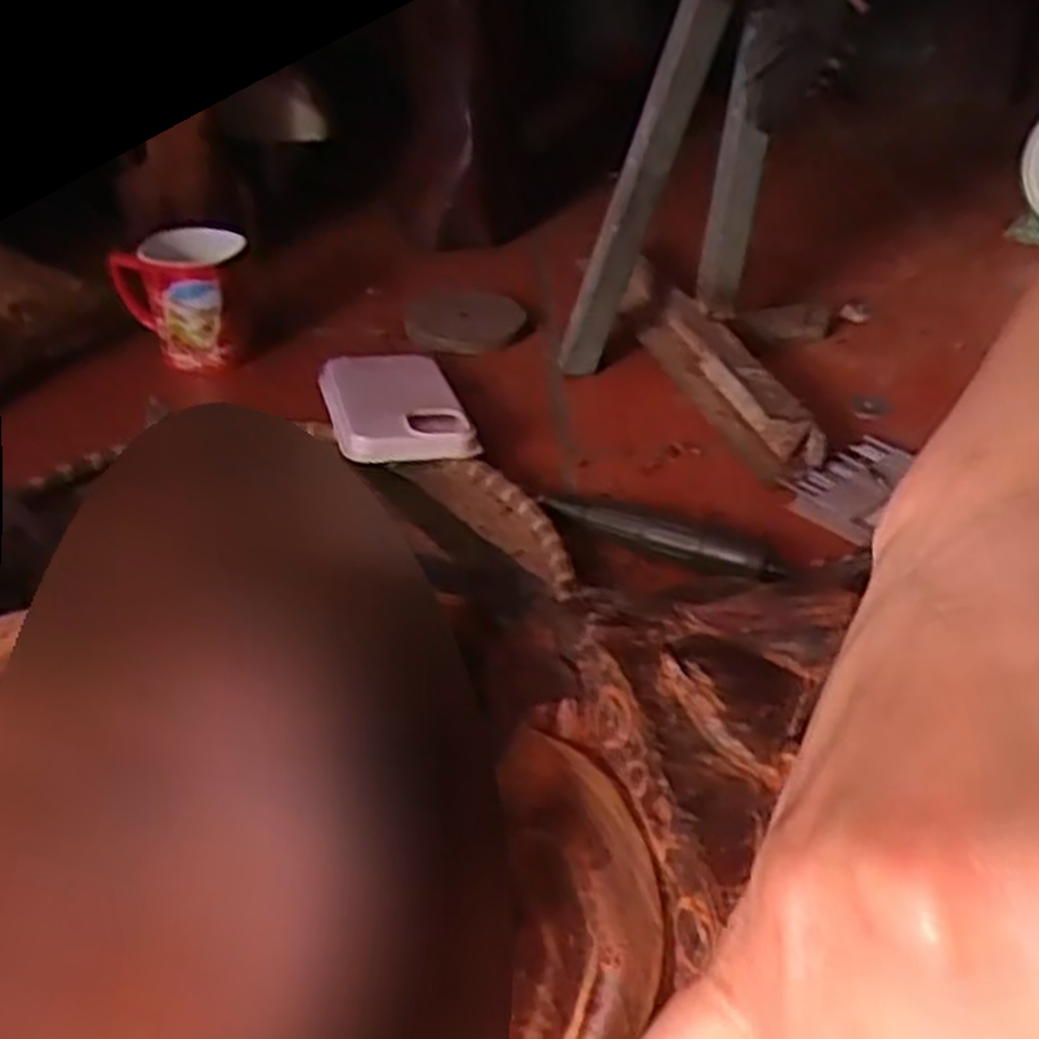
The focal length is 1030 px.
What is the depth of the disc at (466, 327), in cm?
85.5
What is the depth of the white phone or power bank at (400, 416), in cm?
72.4
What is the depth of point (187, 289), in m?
0.754
